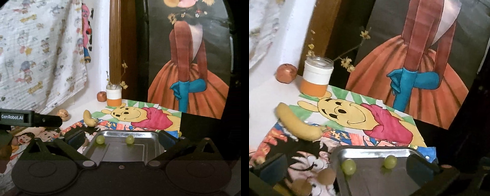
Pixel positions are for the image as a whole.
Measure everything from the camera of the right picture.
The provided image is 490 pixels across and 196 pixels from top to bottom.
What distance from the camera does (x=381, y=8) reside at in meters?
0.73

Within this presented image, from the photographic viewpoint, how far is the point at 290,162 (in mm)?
268

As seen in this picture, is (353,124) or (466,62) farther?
(466,62)

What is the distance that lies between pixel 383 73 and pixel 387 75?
0.82 inches

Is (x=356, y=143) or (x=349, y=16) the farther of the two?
(x=349, y=16)

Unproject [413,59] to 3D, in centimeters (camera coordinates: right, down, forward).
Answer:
(20.1, -17.3, 81.7)

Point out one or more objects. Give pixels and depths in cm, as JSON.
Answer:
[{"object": "desk", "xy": [262, 97], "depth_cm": 41.1}, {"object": "banana", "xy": [297, 123], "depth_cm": 33.1}, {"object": "orange-and-white jar", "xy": [317, 79], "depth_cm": 49.8}, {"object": "reddish apple", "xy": [286, 73], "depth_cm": 51.7}, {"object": "metal tray", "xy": [370, 152], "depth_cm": 36.1}]

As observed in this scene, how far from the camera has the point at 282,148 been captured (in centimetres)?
28.9

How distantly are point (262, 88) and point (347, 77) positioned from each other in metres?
0.44

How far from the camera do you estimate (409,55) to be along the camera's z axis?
811 millimetres

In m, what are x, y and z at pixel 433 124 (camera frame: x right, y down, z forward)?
(0.339, 0.135, 0.941)

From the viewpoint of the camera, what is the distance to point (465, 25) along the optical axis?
0.77 meters

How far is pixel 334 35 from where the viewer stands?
2.104 feet

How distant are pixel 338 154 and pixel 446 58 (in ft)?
2.34

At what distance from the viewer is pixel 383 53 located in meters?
0.81

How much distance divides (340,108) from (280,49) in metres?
0.28

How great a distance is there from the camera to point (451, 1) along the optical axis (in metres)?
0.73

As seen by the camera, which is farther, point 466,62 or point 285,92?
point 466,62
